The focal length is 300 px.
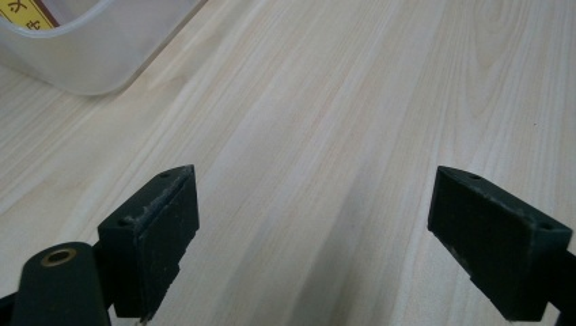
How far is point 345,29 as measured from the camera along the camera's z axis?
0.668ft

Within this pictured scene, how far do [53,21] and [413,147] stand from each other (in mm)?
205

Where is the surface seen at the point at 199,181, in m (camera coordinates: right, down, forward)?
(-0.045, 0.009, 0.150)

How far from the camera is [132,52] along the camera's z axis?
0.162 m

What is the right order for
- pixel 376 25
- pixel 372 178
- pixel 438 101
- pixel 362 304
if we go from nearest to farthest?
pixel 362 304
pixel 372 178
pixel 438 101
pixel 376 25

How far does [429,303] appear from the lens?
0.419ft

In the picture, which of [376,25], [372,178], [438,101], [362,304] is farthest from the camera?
[376,25]

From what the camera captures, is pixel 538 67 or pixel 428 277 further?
pixel 538 67

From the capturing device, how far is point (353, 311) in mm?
125

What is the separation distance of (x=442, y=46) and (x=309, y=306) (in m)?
0.185

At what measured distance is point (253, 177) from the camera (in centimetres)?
15.2

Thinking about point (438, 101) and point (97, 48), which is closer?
point (97, 48)

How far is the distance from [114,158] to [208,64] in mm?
79

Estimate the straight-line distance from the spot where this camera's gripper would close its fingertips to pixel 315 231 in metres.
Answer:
0.037

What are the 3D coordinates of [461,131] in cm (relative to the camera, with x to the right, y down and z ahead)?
(10.0, -1.9, 16.9)

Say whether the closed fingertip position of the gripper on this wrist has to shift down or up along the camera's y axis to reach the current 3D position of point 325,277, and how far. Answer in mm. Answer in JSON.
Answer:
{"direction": "down", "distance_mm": 44}

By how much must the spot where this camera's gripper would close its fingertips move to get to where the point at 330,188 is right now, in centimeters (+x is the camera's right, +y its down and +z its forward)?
(1.2, 0.5, 3.7)

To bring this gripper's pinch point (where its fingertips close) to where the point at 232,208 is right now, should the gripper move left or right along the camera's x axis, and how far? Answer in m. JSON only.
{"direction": "left", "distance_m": 0.036}

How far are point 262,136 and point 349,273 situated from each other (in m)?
0.083

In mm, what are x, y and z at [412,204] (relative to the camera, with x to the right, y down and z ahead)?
(62, 21, 148)

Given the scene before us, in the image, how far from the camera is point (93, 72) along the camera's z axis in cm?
14.6

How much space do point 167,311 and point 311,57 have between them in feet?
0.529

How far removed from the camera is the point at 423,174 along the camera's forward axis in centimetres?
15.6

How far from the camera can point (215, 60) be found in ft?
0.612

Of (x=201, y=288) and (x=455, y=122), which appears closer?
(x=201, y=288)

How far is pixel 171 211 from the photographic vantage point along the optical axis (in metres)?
0.076

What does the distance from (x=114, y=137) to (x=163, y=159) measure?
0.103 ft
